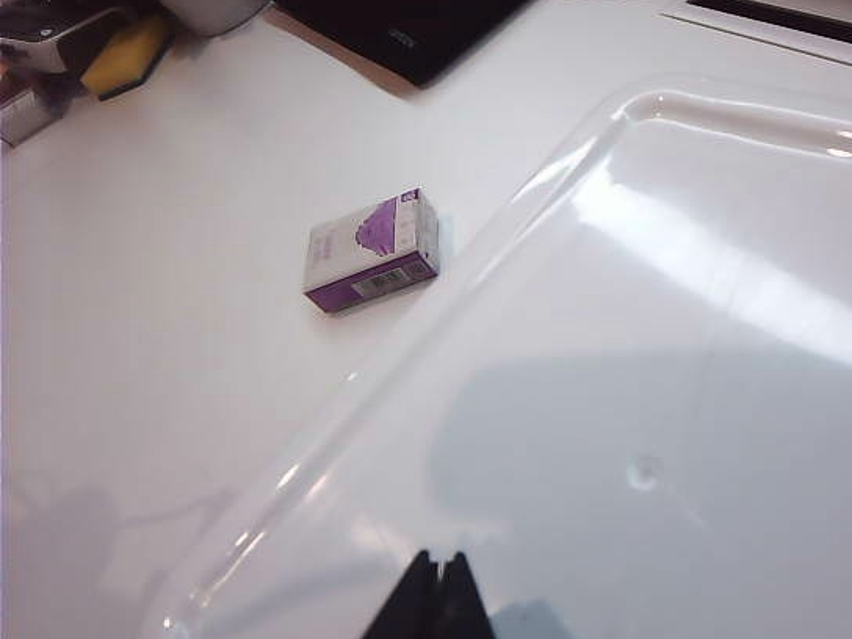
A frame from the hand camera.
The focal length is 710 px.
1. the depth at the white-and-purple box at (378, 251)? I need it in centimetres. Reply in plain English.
Seen from the camera, the white-and-purple box at (378, 251) lies at a depth of 39.2cm.
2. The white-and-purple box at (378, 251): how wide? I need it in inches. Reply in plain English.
The real-world width of the white-and-purple box at (378, 251) is close to 2.0in.
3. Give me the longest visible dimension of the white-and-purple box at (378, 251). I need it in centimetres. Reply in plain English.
The maximum extent of the white-and-purple box at (378, 251) is roughly 8.0cm.
